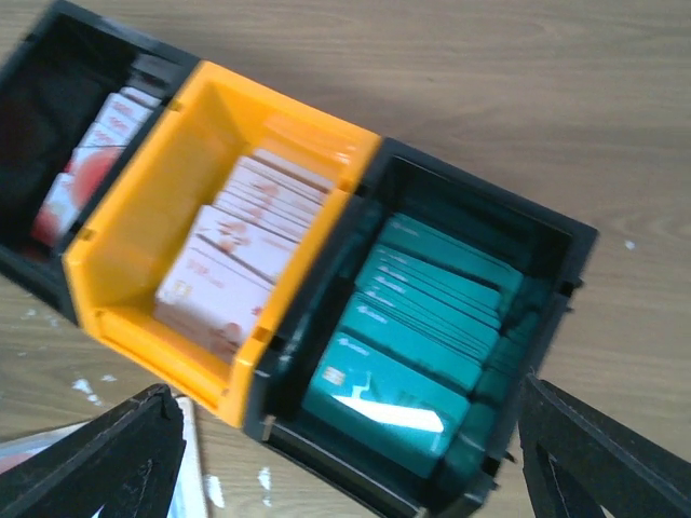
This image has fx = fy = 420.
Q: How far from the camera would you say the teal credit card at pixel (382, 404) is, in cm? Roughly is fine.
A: Roughly 25 centimeters from the viewpoint.
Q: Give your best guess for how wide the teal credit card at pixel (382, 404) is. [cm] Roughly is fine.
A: 5 centimeters or so.
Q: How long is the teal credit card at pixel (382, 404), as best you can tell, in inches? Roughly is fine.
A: It measures roughly 3 inches.
